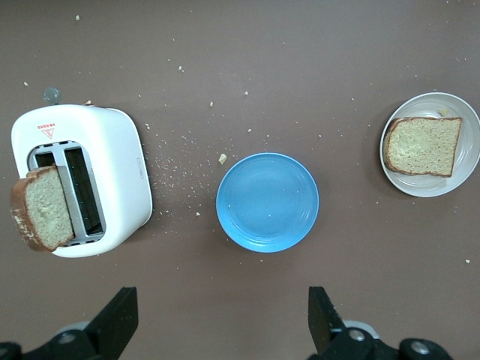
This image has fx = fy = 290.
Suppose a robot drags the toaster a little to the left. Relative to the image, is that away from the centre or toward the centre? away from the centre
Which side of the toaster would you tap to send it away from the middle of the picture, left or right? right
